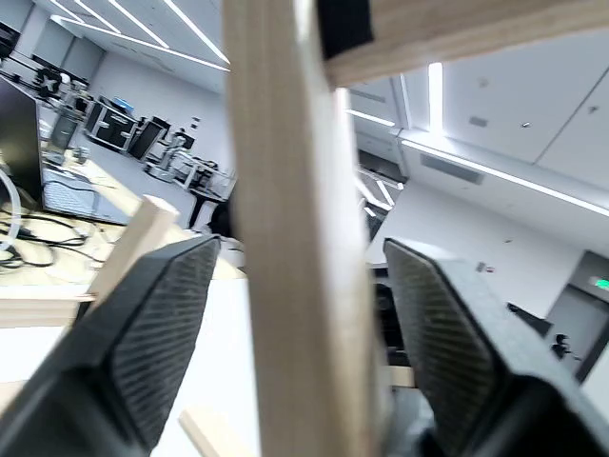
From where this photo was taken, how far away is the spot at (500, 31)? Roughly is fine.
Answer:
About 7 centimeters.
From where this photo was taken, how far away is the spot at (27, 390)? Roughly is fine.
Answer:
About 4 centimeters.
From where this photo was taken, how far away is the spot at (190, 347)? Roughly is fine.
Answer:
About 8 centimeters.
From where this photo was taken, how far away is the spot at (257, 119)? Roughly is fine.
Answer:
About 6 centimeters.
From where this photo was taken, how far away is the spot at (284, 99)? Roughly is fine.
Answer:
About 6 centimeters.
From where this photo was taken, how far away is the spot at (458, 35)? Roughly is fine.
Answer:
About 7 centimeters.
